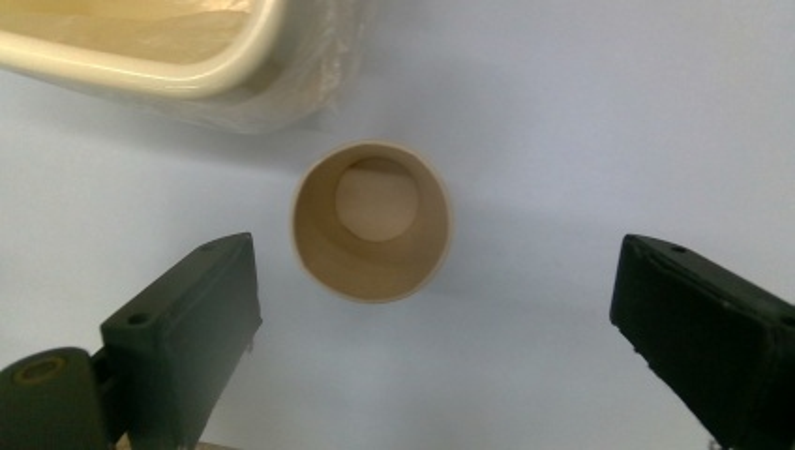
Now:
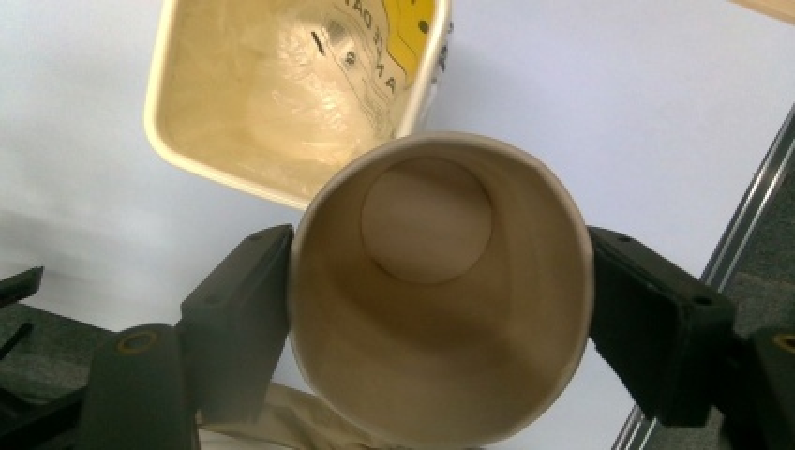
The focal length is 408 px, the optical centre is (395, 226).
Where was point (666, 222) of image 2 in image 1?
[777, 124]
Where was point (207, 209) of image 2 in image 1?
[56, 175]
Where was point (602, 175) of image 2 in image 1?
[672, 59]
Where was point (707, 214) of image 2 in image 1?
out of view
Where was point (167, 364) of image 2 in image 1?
on the gripper
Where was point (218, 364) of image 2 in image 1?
on the gripper
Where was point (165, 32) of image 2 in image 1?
out of view
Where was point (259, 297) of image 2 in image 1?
on the gripper
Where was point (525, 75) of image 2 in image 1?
out of view
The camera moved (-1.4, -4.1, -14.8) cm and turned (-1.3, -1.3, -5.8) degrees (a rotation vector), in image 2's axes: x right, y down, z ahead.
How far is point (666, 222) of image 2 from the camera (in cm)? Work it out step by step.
Same point in image 1: (777, 124)
Lens distortion: small
Without the rotation = (777, 124) rotated by (1.3, 1.3, 5.8) degrees = (806, 153)
Shift in x = 806 - 666 = 140 px
Pixels from centre = 806 - 395 = 411 px
Depth = (focal length * move right - pixels from centre * move ahead) / shift = (408 * (-1.4) - 411 * (-14.8)) / 140 = (-571.2 - (-6082.8)) / 140 = 5511.6 / 140 = 39.4 cm
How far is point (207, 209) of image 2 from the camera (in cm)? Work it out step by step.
Same point in image 1: (56, 175)
Lens distortion: small
Without the rotation = (56, 175) rotated by (1.3, 1.3, 5.8) degrees = (77, 133)
Shift in x = 77 - 207 = -130 px
Pixels from centre = 77 - 395 = -318 px
Depth = (focal length * move right - pixels from centre * move ahead) / shift = (408 * (-1.4) - (-318) * (-14.8)) / (-130) = (-571.2 - 4706.4) / (-130) = -5277.6 / (-130) = 40.6 cm
